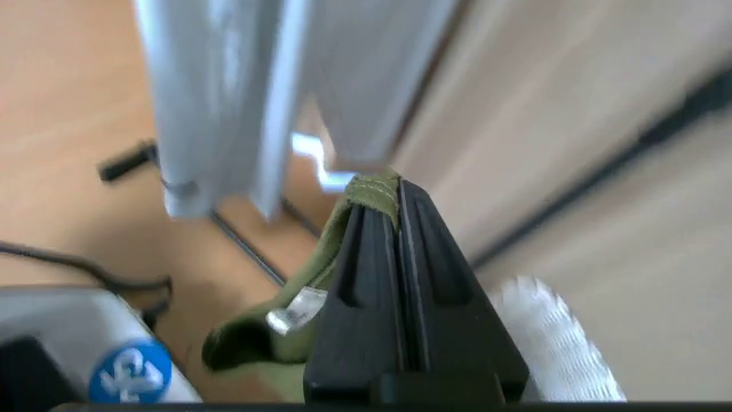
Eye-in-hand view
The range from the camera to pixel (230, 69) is 46.6 cm.
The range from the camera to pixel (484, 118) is 65.8 cm.
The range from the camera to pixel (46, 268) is 71.9 cm.
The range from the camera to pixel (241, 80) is 49.6 cm.
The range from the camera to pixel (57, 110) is 87.8 cm.
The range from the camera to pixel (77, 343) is 51.7 cm.
